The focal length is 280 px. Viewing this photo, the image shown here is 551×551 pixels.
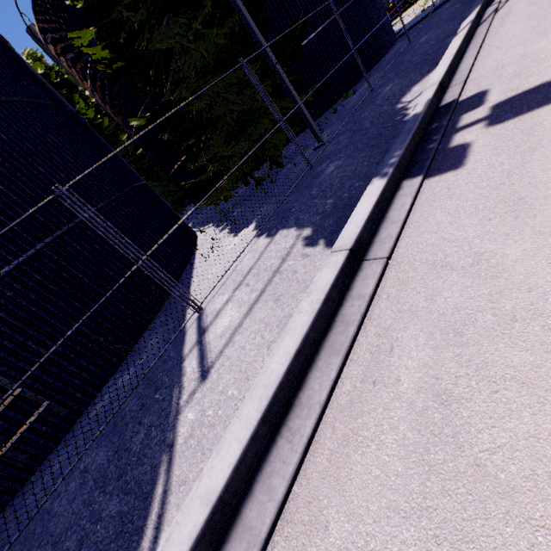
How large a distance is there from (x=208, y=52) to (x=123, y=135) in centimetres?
1384

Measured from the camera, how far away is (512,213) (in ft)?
8.64

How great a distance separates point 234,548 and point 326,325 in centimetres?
198

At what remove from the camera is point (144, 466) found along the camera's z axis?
3.56 metres

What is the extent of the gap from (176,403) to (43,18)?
20238 mm

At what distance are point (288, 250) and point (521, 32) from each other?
6491 millimetres

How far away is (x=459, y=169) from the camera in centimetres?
367

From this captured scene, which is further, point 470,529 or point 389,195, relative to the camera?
point 389,195

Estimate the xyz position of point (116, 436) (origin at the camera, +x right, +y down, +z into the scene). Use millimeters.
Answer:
(-2444, 2483, 4238)

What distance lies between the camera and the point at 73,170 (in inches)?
295

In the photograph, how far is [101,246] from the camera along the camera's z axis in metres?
7.09

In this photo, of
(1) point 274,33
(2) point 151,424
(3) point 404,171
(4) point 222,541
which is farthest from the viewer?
(1) point 274,33

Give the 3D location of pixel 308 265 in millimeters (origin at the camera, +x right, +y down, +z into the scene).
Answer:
(571, -170, 4742)

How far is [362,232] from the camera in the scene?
364 centimetres

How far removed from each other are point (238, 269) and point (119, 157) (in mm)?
8215

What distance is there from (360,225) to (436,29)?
12.8 m

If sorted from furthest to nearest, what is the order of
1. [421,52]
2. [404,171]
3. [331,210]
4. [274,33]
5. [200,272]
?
[274,33]
[421,52]
[200,272]
[331,210]
[404,171]

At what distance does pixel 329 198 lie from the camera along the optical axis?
594 cm

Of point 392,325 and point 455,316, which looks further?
point 392,325

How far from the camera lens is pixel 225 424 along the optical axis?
11.0 ft

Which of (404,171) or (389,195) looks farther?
(404,171)

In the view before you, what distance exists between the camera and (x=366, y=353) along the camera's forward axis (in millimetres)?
2572

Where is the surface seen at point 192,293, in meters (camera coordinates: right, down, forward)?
(-2.08, 0.44, 6.91)
